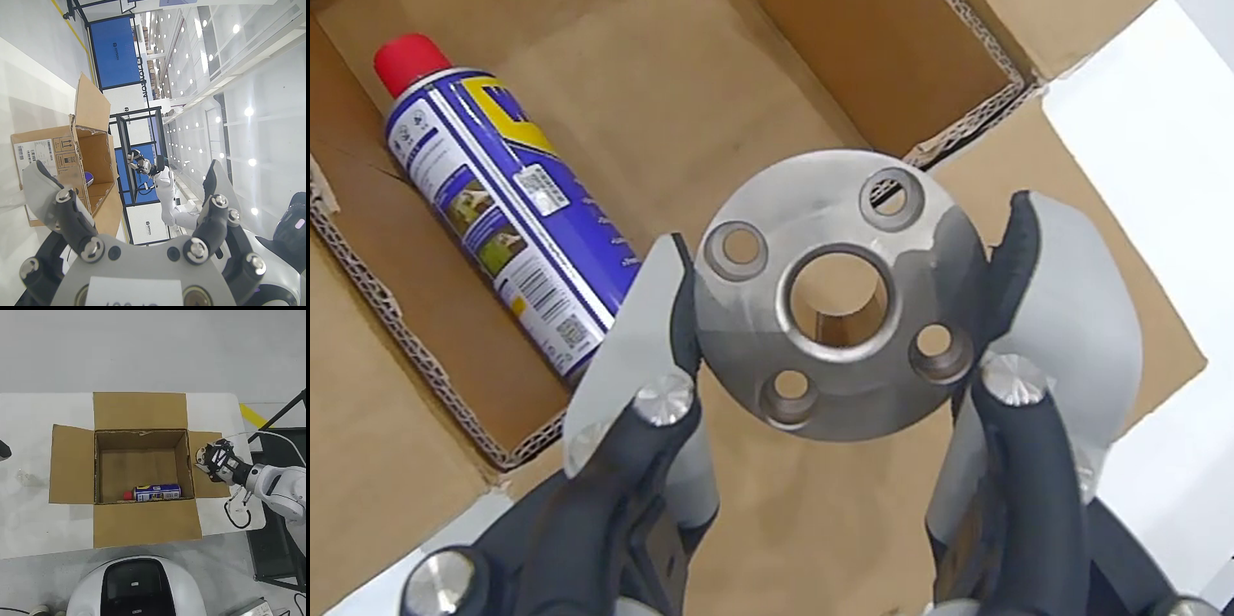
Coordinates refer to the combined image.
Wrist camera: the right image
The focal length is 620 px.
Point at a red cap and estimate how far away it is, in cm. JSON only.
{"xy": [411, 63], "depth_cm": 30.3}
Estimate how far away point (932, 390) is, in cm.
11.1
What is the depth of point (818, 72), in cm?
38.2
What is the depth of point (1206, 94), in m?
0.42
